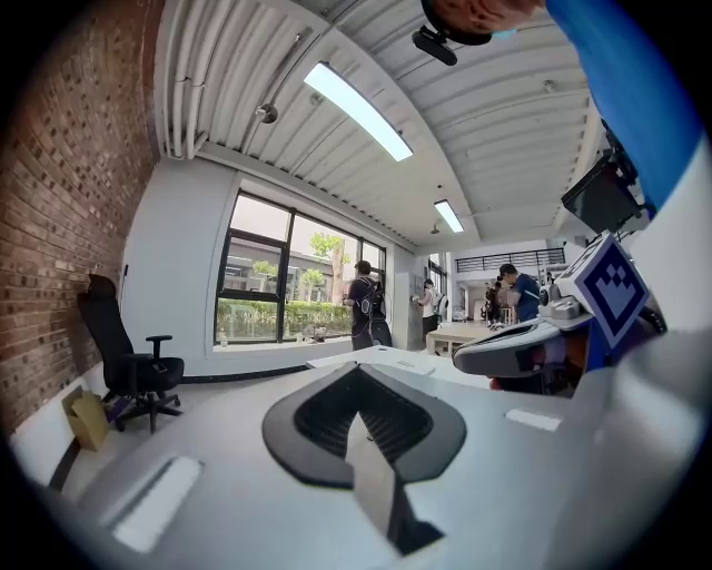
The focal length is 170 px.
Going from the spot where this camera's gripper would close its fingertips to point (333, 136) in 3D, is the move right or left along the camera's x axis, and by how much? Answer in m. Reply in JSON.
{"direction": "left", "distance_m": 0.258}

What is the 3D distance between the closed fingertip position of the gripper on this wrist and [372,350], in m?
1.006

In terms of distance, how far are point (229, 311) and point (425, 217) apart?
3993 millimetres

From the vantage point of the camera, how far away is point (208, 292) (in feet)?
5.189

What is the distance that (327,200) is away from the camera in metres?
2.743

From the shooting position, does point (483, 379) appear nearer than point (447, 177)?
Yes

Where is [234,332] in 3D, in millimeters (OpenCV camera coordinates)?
(-1693, 722, 1995)

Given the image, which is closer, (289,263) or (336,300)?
(289,263)

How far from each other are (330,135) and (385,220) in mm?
2360

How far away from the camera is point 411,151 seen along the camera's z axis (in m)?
1.390

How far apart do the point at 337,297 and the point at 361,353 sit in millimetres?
2458

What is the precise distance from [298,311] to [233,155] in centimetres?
257.4

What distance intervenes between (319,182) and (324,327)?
2520 mm

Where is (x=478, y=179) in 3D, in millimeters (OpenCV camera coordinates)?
(1893, -1546, 1955)

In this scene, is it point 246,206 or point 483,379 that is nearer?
point 483,379

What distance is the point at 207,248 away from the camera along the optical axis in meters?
1.581

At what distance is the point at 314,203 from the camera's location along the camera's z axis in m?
2.669

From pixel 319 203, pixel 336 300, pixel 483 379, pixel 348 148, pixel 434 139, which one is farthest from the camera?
pixel 336 300

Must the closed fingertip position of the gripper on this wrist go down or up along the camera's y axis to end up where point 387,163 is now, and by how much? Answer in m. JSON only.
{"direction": "up", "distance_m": 1.676}

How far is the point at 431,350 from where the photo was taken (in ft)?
5.699

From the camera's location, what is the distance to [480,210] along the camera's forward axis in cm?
273.2

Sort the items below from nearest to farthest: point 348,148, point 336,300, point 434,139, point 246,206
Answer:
point 434,139 < point 348,148 < point 246,206 < point 336,300

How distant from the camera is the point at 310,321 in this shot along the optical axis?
2.915 metres

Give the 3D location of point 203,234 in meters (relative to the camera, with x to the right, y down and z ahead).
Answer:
(-1.799, -0.557, 1.537)

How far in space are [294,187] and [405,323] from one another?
3645 millimetres

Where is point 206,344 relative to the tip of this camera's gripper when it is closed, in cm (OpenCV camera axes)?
(-174.2, 69.1, 139.0)

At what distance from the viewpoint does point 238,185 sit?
181.0 centimetres
